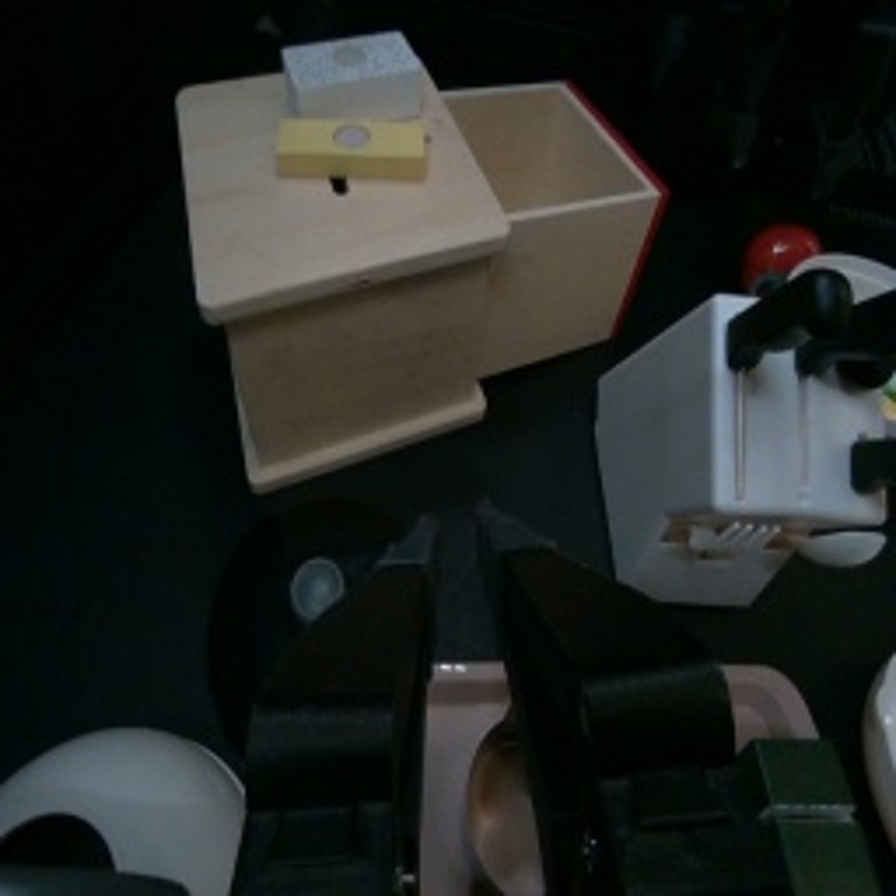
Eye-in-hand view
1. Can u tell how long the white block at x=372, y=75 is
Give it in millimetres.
It measures roughly 69 mm.
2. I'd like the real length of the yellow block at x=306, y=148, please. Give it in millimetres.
Probably 71 mm.
